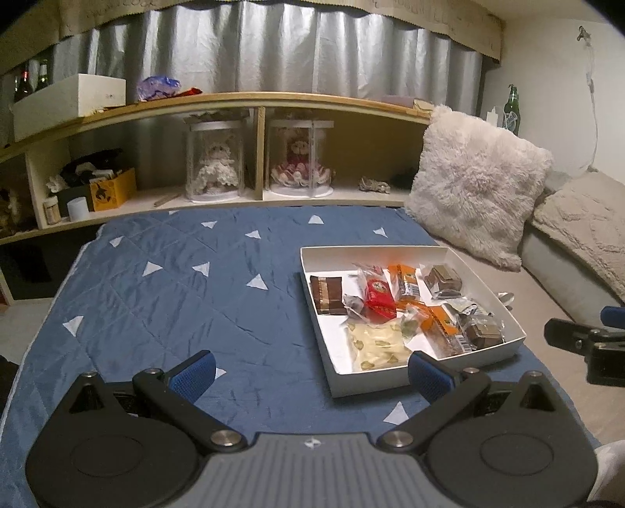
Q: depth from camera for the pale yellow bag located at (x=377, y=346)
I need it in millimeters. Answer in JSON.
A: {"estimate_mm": 371}
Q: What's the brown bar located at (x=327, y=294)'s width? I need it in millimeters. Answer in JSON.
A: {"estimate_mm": 49}
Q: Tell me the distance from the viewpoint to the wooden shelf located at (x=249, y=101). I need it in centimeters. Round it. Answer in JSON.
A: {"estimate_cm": 59}
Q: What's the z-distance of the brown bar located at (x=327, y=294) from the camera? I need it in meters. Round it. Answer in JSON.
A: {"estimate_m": 0.47}
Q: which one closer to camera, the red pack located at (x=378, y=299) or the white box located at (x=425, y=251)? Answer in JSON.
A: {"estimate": "red pack"}
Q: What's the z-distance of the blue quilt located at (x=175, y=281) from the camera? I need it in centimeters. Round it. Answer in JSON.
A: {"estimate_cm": 47}
